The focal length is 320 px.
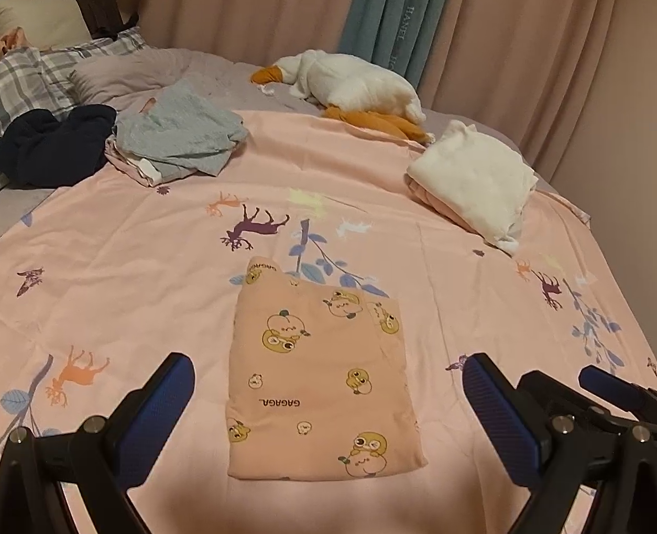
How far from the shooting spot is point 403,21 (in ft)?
3.53

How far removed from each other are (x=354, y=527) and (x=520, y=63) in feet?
5.82

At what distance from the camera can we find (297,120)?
0.69 meters

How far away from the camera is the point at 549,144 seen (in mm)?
1384

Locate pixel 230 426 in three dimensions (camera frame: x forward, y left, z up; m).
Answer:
(0.256, 0.089, -0.144)

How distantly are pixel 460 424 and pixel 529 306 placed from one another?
0.32 meters

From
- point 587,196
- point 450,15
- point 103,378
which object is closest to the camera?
point 103,378

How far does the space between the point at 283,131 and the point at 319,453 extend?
64.7 cm

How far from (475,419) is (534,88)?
1640 millimetres

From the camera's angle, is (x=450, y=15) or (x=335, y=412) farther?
(x=450, y=15)

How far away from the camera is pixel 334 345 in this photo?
32.4 centimetres

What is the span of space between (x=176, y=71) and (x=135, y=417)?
127.2cm

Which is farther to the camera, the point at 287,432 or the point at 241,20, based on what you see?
the point at 241,20

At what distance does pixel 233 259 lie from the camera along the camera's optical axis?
17.04 inches

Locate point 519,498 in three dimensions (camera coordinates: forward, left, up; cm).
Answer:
(23.6, -20.8, -25.4)

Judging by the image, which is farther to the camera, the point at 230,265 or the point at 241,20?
the point at 241,20

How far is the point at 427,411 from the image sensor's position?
31.3cm

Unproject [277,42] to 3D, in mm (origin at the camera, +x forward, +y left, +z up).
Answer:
(1185, 234, 1014)

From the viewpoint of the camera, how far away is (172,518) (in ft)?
0.58

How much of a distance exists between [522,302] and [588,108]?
157.6 centimetres

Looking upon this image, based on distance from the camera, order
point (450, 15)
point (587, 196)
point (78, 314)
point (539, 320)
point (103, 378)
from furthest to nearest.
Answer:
point (587, 196), point (450, 15), point (539, 320), point (78, 314), point (103, 378)

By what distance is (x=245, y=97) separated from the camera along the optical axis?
883 mm

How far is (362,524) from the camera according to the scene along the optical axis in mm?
209
